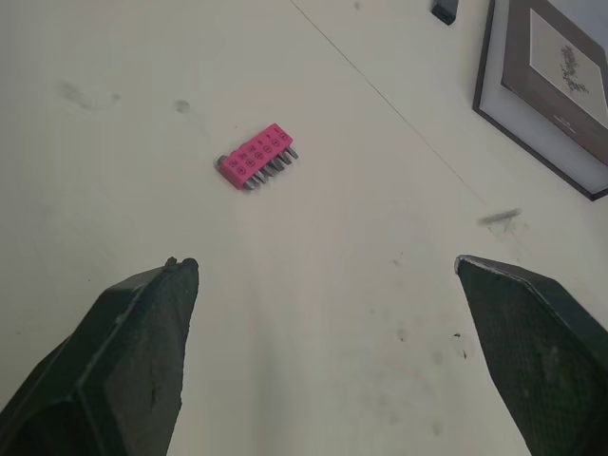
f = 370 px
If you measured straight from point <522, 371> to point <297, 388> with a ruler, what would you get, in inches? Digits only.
4.5
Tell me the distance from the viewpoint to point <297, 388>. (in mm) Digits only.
169
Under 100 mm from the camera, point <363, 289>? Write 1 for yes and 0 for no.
0
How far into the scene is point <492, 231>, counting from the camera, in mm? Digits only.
285
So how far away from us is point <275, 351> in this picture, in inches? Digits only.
6.8
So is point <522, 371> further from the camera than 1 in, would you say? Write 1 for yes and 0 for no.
1
